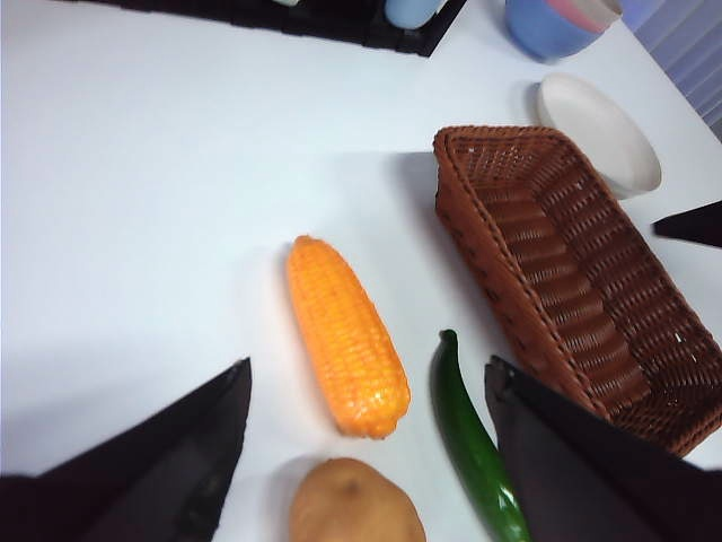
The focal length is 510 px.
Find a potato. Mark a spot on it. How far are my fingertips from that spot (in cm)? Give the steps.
Where the fingertips would meet: at (369, 375), depth ≈ 13.3 cm
Potato: at (355, 501), depth ≈ 22.8 cm
Ahead = object depth - fingertip depth = 22.8 - 13.3 = 9.5 cm
Right of the fingertips ≈ -0.6 cm
Down from the fingertips ≈ 7.5 cm
Total distance = √(ahead² + right² + down²) = √(9.5² + (-0.6)² + 7.5²) = 12.1 cm
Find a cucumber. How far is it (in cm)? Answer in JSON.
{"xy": [474, 442], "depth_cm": 31.2}
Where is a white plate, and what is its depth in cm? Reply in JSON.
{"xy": [598, 129], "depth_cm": 69.7}
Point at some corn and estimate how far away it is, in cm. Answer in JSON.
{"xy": [344, 334], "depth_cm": 27.9}
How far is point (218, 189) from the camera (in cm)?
36.7
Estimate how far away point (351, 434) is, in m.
0.276
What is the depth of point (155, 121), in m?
0.372
